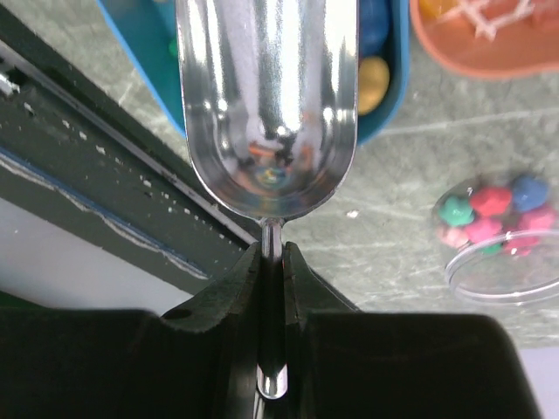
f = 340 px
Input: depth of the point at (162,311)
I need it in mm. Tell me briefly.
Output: 450 mm or so.
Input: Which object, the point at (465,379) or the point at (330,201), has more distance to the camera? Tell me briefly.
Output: The point at (330,201) lies farther out.
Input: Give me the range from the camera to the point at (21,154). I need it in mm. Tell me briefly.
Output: It's about 235 mm away.
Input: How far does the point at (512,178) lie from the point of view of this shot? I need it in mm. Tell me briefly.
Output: Around 228 mm.
